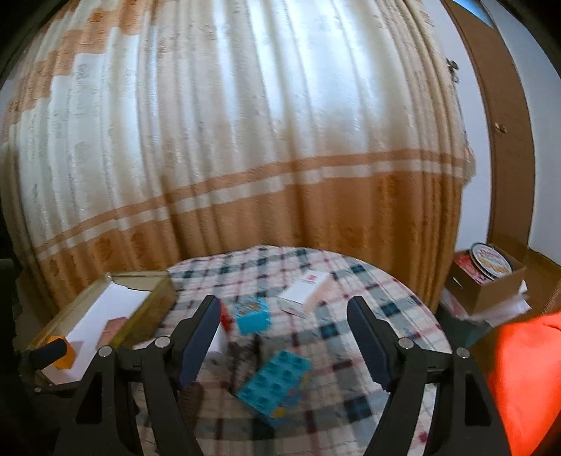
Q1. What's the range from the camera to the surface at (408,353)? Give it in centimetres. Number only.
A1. 6.3

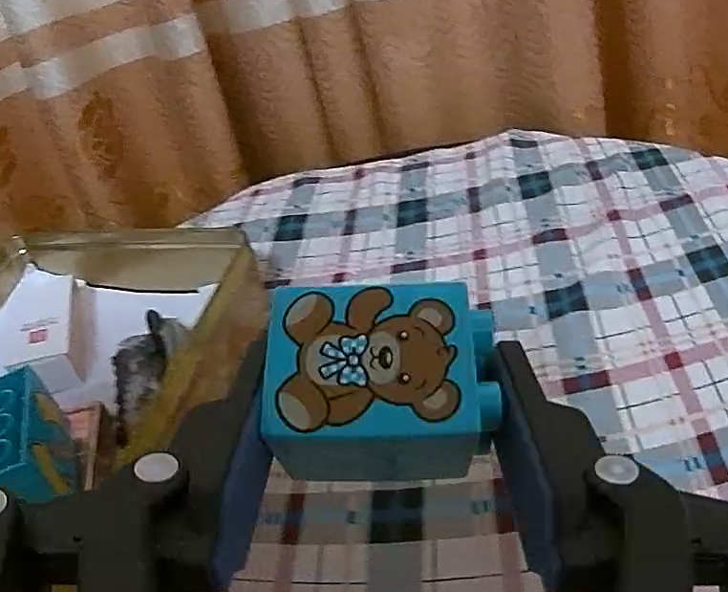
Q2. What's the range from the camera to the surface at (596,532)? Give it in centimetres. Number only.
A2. 7.2

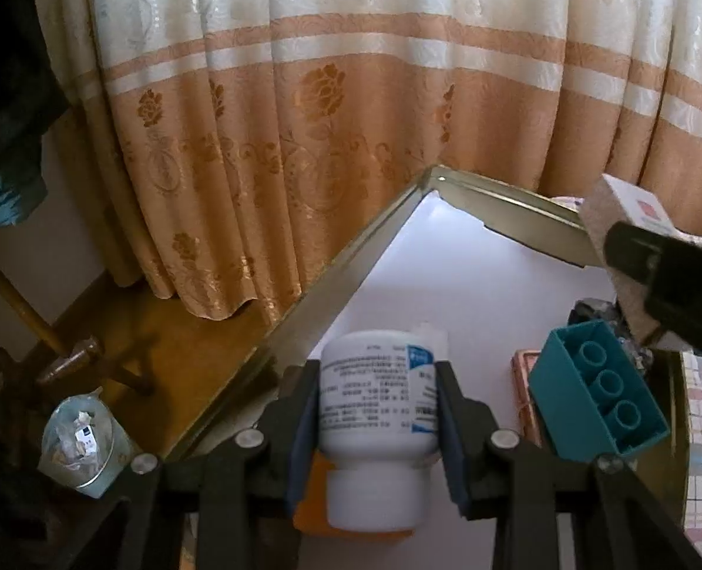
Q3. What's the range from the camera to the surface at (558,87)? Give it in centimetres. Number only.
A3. 31.2

